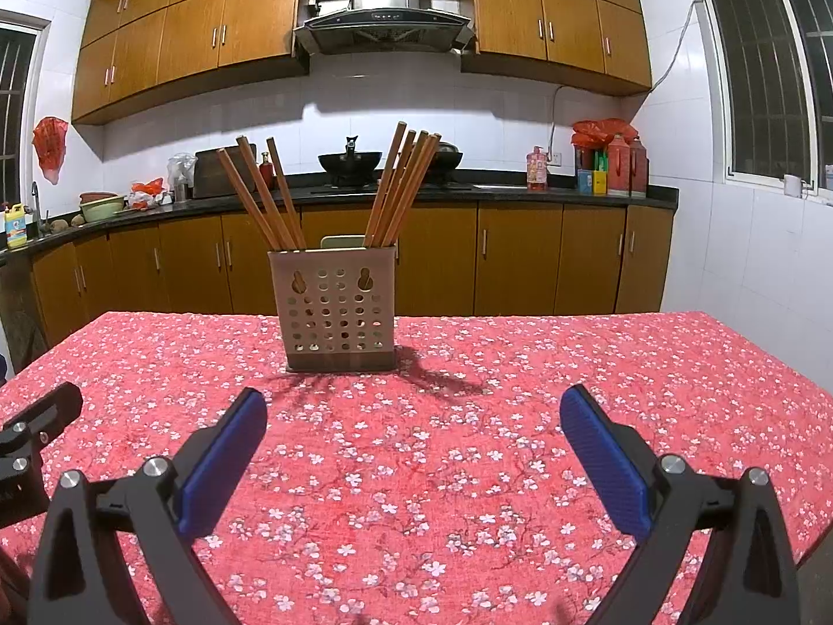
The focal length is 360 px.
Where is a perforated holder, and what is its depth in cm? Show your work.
Pixel: (333, 297)
Opposite edges: (277, 311), (393, 308)
Size in pixels = √((393 − 277)² + (311 − 308)²) = 116 px
Real size ≈ 12.7 cm
Distance from the camera = focal length × real size ÷ size in pixels = 360 × 12.7 ÷ 116 = 39.4 cm
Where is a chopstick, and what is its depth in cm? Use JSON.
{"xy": [388, 179], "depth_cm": 30.5}
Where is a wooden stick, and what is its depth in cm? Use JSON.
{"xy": [236, 182], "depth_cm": 28.5}
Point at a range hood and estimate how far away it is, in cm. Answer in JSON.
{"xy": [385, 17], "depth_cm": 129.4}
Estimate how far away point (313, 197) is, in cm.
141.3
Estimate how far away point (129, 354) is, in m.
0.393
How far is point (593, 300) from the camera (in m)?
1.681
